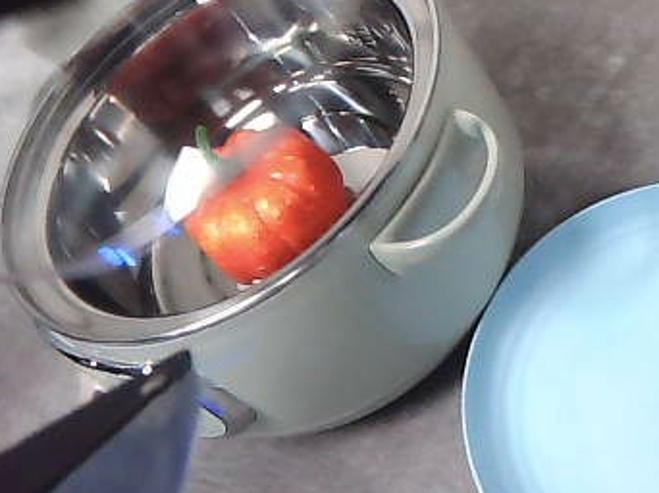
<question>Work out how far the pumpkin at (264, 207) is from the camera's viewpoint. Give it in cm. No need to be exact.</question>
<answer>42 cm.</answer>
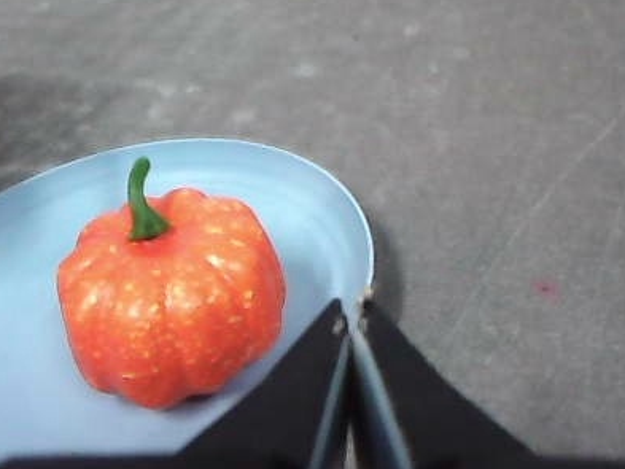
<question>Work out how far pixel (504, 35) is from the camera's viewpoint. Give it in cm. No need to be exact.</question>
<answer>47 cm.</answer>
